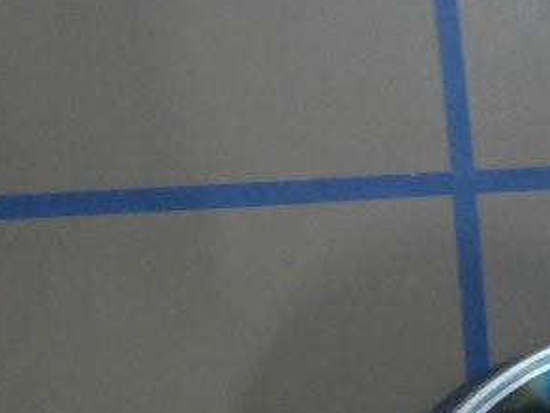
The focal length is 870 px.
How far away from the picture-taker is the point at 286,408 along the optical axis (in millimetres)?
344

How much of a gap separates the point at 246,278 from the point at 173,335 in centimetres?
3.6

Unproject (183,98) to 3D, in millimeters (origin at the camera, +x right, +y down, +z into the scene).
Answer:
(-37, -44, 365)

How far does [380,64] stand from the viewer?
36.6 cm

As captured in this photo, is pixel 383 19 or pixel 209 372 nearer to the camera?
pixel 209 372

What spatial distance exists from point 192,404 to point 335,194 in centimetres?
10.1

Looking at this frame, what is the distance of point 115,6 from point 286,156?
0.094 meters

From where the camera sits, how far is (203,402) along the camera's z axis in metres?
0.345

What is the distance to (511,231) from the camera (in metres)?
0.354

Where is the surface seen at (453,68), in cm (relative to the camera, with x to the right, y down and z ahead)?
(7.5, -5.9, 36.5)

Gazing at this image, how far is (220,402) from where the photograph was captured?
34.5 cm

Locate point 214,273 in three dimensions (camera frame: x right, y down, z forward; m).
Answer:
(-0.024, 0.027, 0.353)

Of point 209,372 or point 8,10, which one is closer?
point 209,372

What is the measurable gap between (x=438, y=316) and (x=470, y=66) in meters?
0.107

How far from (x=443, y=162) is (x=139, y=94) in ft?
0.420

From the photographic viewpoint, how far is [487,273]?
0.351 meters

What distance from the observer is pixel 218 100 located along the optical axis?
36.5cm

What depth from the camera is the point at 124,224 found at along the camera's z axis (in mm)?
357

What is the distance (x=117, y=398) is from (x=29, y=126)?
0.115m

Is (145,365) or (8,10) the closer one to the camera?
(145,365)

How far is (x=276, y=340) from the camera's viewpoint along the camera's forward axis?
34.8cm
